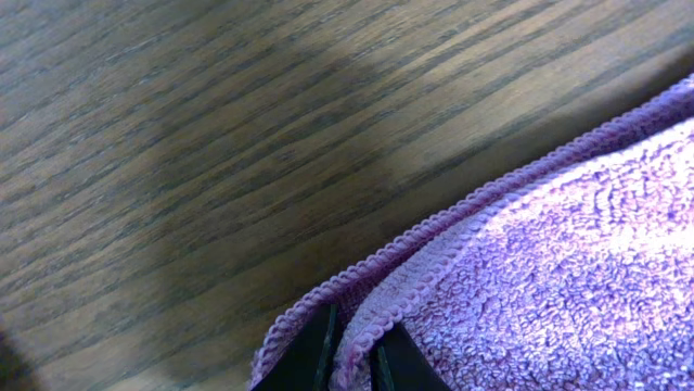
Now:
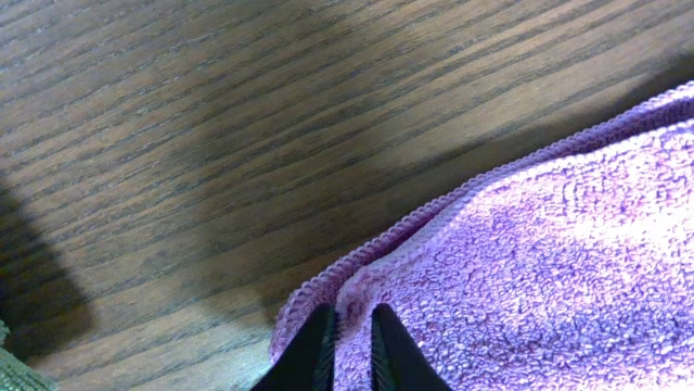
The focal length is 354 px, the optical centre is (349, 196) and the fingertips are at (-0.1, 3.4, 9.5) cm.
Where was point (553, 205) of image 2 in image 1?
[583, 217]
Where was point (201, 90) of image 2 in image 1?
[146, 108]
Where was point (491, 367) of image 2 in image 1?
out of view
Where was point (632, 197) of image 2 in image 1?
[682, 199]
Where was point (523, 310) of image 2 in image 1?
[551, 342]
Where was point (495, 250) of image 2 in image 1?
[511, 274]
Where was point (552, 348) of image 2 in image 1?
[594, 388]
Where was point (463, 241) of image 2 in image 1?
[472, 265]
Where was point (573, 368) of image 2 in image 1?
out of view
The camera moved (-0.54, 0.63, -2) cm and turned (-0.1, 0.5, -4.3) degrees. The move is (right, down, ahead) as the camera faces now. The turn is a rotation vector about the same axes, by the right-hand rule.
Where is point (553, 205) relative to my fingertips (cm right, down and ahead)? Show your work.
In image 1: (583, 217)
Lens distortion: small
Without the rotation = (583, 217) rotated by (0.1, -0.5, 4.3) degrees = (576, 234)
Parallax in y = 234 - 205 = 29 px
Pixels from centre = 234 - 196 = 38 px
Depth = (focal length * move down - pixels from centre * move ahead) / parallax = (354 * 0.63 - 38 * (-2)) / 29 = (223.02 - (-76)) / 29 = 299.02 / 29 = 10.3 cm
Right of the camera = (x - centre x) * depth / focal length = (553 - 349) * 10.3 / 354 = 5.9 cm
Down from the camera = (y - centre y) * depth / focal length = (205 - 196) * 10.3 / 354 = 0.3 cm
Offset = (right, down, depth) - fingertips = (5.9, 0.3, 10.3) - (-0.1, 3.4, 9.5) = (6.0, -3.1, 0.8) cm
Between the fingers? no
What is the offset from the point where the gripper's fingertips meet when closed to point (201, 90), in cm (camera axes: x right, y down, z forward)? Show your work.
In image 1: (146, 108)
Lens distortion: small
Without the rotation = (146, 108) rotated by (0.1, -0.5, 4.3) degrees = (149, 92)
Parallax in x = 149 - 201 = -52 px
Pixels from centre = 149 - 349 = -200 px
Depth = (focal length * move right - pixels from centre * move ahead) / parallax = (354 * (-0.54) - (-200) * (-2)) / (-52) = (-191.16 - 400) / (-52) = -591.16 / (-52) = 11.4 cm
Right of the camera = (x - centre x) * depth / focal length = (201 - 349) * 11.4 / 354 = -4.8 cm
Down from the camera = (y - centre y) * depth / focal length = (90 - 196) * 11.4 / 354 = -3.4 cm
Offset = (right, down, depth) - fingertips = (-4.8, -3.4, 11.4) - (-0.1, 3.4, 9.5) = (-4.7, -6.8, 1.9) cm
Between the fingers? no
